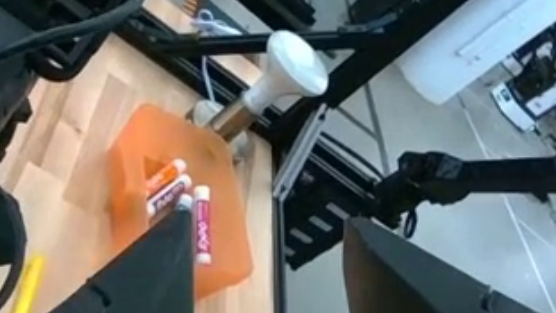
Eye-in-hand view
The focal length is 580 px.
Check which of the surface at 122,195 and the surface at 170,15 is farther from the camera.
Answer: the surface at 170,15
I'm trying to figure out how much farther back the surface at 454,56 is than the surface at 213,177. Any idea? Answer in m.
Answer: 3.277 m
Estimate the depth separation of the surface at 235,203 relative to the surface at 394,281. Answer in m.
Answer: 0.587 m
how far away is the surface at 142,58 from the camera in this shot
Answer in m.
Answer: 0.790 m
